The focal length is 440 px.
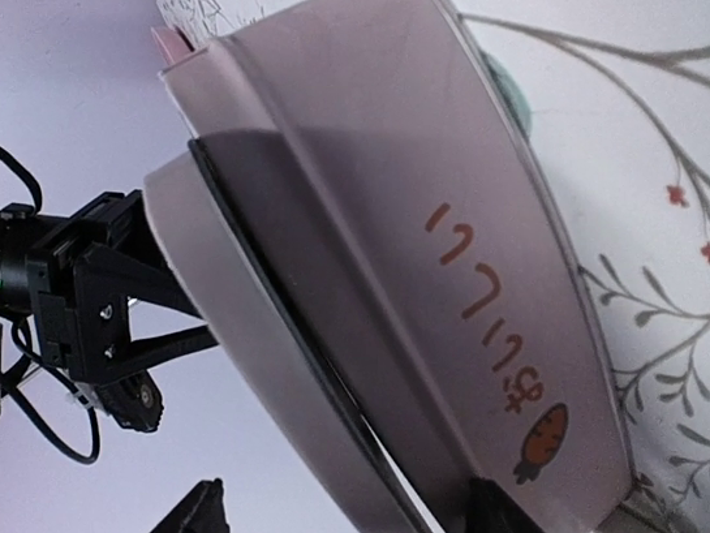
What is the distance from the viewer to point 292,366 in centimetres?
7.1

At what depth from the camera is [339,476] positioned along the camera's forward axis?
7.5 centimetres

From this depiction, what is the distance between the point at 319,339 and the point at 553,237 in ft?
0.177

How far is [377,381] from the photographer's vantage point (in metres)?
0.079

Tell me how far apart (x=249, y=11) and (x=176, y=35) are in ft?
1.145

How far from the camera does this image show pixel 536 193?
0.286ft

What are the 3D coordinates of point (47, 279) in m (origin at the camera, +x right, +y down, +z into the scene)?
(-0.132, 0.005, 0.160)

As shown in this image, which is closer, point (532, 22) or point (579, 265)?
point (532, 22)

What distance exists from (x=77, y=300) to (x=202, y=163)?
0.442 feet

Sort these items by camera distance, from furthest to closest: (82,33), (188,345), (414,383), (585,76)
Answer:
(82,33) → (188,345) → (414,383) → (585,76)

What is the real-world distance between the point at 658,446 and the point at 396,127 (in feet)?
0.338

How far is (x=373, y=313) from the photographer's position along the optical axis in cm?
7.8

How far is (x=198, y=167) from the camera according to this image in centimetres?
6.8

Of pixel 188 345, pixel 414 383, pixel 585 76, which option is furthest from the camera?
pixel 188 345

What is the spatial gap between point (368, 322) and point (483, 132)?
0.044 meters

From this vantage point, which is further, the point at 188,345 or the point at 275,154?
the point at 188,345

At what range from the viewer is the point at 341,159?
2.99 inches

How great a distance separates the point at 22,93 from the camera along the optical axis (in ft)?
1.774

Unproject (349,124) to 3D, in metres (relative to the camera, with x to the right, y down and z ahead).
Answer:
(-0.001, -0.025, 0.077)

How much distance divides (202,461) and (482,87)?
30.04 inches

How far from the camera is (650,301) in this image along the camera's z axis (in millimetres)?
75

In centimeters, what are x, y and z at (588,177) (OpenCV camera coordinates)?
(4.4, -1.7, 7.5)
